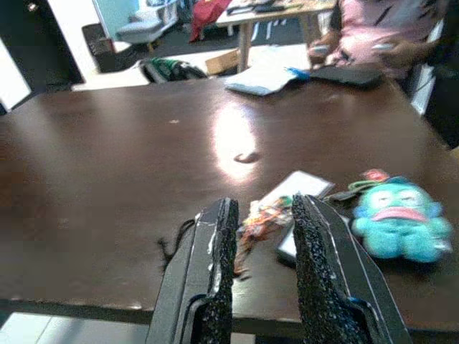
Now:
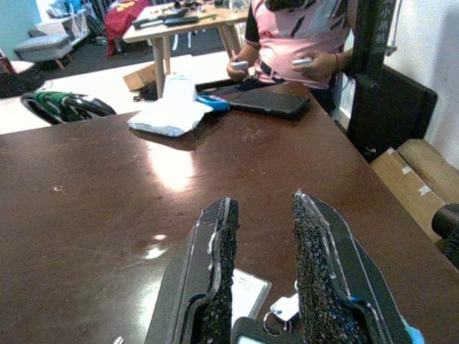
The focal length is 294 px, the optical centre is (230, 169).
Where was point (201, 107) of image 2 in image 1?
[286, 74]
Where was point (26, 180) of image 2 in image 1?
[149, 116]
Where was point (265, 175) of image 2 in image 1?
[336, 125]
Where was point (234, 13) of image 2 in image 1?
[319, 4]
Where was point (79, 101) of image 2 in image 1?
[184, 67]
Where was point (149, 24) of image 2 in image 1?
[240, 11]
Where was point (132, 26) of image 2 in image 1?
[224, 12]
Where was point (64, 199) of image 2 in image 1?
[178, 129]
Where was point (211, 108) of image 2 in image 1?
[294, 76]
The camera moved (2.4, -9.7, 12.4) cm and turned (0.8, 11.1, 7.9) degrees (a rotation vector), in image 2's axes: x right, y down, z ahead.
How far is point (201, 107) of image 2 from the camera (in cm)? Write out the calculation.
Same point in image 1: (286, 74)
Lens distortion: small
Without the rotation = (286, 74) rotated by (-0.8, -11.1, -7.9) degrees = (215, 77)
Parallax in y = 77 - 107 = -30 px
Pixels from centre = 77 - 169 = -92 px
Depth = (focal length * move down - pixels from centre * move ahead) / parallax = (294 * (-9.7) - (-92) * 12.4) / (-30) = (-2851.8 - (-1140.8)) / (-30) = -1711 / (-30) = 57.0 cm
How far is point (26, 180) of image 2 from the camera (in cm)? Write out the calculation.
Same point in image 1: (149, 116)
Lens distortion: small
Without the rotation = (149, 116) rotated by (-0.8, -11.1, -7.9) degrees = (77, 133)
Parallax in x = 77 - 26 = 51 px
Pixels from centre = 77 - 230 = -153 px
Depth = (focal length * move right - pixels from centre * move ahead) / parallax = (294 * 2.4 - (-153) * 12.4) / 51 = (705.6 - (-1897.2)) / 51 = 2602.8 / 51 = 51.0 cm
